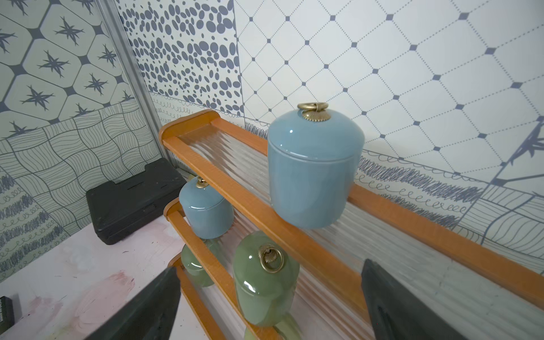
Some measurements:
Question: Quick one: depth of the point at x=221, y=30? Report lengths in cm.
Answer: 35.4 cm

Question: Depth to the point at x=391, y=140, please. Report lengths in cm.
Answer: 28.8 cm

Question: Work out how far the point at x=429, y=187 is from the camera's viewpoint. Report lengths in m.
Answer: 0.292 m

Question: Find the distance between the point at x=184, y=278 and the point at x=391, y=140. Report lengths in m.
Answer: 0.462 m

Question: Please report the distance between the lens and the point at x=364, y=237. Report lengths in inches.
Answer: 6.6 in

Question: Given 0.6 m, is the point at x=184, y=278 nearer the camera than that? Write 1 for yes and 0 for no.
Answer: 1

